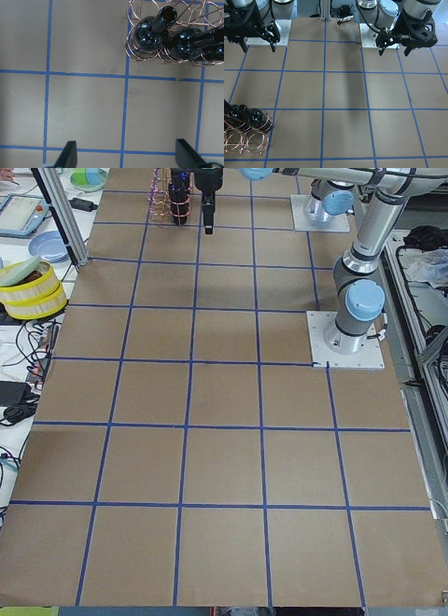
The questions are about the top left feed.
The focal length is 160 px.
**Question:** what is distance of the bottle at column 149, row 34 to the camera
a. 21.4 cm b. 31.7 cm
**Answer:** b.

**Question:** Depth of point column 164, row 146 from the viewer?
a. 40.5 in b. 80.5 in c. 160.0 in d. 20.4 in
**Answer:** d.

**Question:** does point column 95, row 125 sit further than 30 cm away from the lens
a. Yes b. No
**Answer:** a.

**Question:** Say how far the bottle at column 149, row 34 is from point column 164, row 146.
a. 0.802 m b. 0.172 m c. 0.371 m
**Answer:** c.

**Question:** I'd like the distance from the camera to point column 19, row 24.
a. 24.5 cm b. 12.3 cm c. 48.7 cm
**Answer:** c.

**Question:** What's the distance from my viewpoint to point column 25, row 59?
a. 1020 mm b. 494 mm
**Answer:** b.

